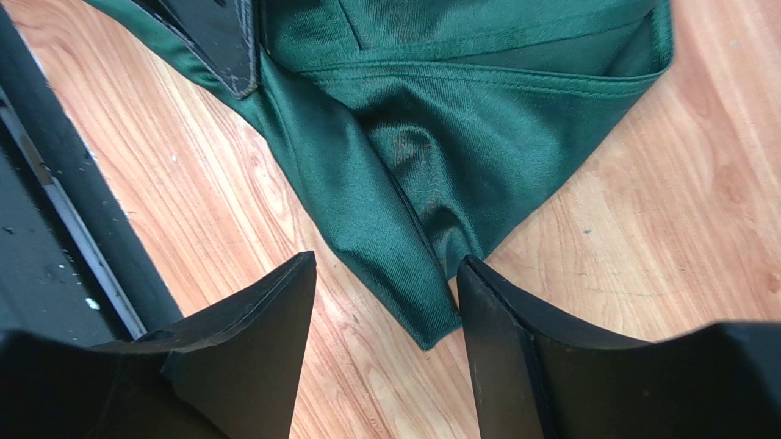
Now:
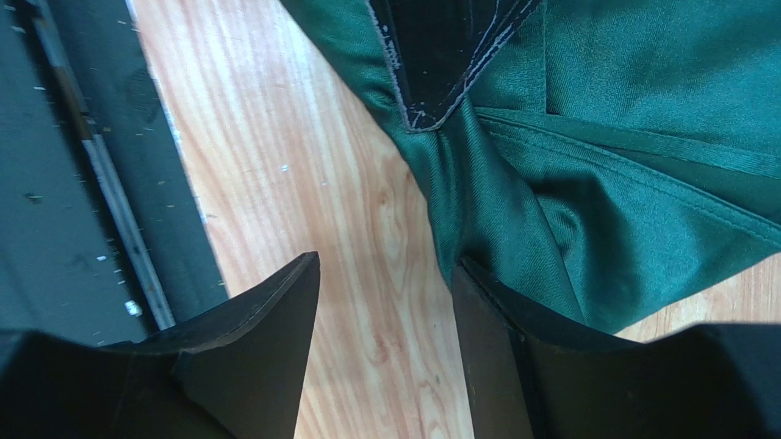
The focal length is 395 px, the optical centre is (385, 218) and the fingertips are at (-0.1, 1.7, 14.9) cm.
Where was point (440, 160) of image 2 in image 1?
[267, 115]
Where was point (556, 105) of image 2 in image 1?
[367, 43]
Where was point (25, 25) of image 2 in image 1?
out of view
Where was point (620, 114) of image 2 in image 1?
[428, 31]
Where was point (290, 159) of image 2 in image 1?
[176, 150]
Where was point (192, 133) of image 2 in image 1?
[103, 150]
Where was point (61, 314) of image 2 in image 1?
[42, 319]
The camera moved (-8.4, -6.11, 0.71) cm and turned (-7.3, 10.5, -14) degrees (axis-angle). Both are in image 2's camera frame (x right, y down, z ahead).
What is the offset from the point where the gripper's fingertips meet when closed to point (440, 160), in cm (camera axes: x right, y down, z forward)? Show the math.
In image 1: (267, 115)
Lens distortion: small
With the camera's turn undone = (267, 115) rotated by (7.3, -10.5, 14) degrees = (215, 11)
Parallax in x = 215 - 440 = -225 px
Pixels from centre = 215 - 385 = -170 px
Depth = (focal length * move right - pixels from centre * move ahead) / parallax = (395 * (-8.4) - (-170) * 0.71) / (-225) = (-3318 - (-120.7)) / (-225) = -3197.3 / (-225) = 14.2 cm
Right of the camera = (x - centre x) * depth / focal length = (440 - 385) * 14.2 / 395 = 2.0 cm
Down from the camera = (y - centre y) * depth / focal length = (160 - 218) * 14.2 / 395 = -2.1 cm
From the fingertips = (right, down, depth) - fingertips = (2.0, -2.1, 14.2) - (-0.1, 1.7, 14.9) = (2.1, -3.8, -0.7) cm
Between the fingers? no
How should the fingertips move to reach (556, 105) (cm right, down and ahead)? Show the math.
In image 1: (367, 43)
Lens distortion: small
With the camera's turn undone = (367, 43) rotated by (7.3, -10.5, 14) degrees = (344, -33)
Parallax in x = 344 - 556 = -212 px
Pixels from centre = 344 - 385 = -41 px
Depth = (focal length * move right - pixels from centre * move ahead) / parallax = (395 * (-8.4) - (-41) * 0.71) / (-212) = (-3318 - (-29.11)) / (-212) = -3288.89 / (-212) = 15.5 cm
Right of the camera = (x - centre x) * depth / focal length = (556 - 385) * 15.5 / 395 = 6.7 cm
Down from the camera = (y - centre y) * depth / focal length = (105 - 218) * 15.5 / 395 = -4.4 cm
From the fingertips = (right, down, depth) - fingertips = (6.7, -4.4, 15.5) - (-0.1, 1.7, 14.9) = (6.8, -6.1, 0.6) cm
Between the fingers? no
